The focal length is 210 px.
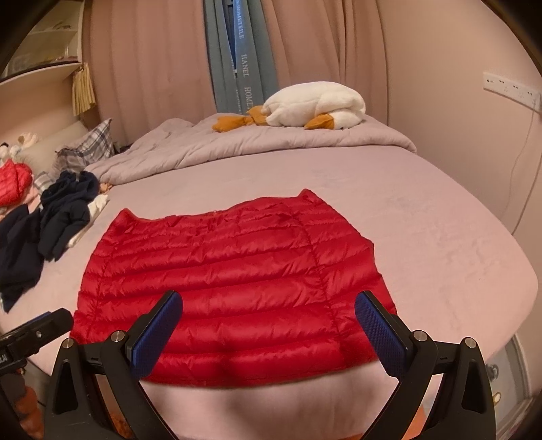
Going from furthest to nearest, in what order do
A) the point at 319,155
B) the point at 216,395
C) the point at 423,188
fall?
the point at 319,155
the point at 423,188
the point at 216,395

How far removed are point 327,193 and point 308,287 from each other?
33.4 centimetres

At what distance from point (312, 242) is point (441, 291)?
0.746 feet

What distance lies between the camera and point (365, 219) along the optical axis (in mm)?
393

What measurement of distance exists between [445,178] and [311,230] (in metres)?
0.61

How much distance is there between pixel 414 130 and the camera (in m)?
1.06

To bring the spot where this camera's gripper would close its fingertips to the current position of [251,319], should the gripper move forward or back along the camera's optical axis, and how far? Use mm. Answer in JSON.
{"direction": "forward", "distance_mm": 53}

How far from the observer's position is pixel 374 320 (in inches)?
3.28

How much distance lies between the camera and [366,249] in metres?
0.23

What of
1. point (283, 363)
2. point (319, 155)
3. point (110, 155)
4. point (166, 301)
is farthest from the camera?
point (110, 155)

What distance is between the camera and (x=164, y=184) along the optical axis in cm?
68.4

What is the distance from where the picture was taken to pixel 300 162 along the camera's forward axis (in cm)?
66.2

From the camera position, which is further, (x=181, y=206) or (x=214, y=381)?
(x=181, y=206)

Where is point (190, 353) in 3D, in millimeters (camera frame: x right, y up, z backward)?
(-77, -116, -165)

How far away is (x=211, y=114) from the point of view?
131.7cm

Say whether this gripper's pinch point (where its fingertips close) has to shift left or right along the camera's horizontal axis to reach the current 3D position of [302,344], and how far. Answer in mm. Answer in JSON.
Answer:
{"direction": "right", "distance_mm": 27}

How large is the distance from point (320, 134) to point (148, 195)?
70.1 cm

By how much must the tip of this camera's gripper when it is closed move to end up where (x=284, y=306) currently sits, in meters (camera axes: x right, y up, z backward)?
(0.012, -0.036, -0.064)

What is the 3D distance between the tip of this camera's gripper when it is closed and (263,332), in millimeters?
70

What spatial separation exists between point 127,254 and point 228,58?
146.0cm

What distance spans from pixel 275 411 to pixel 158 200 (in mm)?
628

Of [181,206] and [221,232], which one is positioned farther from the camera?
[181,206]

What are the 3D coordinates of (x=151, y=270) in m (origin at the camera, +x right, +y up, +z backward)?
(-0.148, -0.049, -0.228)

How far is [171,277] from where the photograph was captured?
0.709 ft

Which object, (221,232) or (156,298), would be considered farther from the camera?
(221,232)

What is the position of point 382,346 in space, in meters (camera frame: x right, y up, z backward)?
(0.050, -0.051, -0.072)

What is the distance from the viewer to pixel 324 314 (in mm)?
184
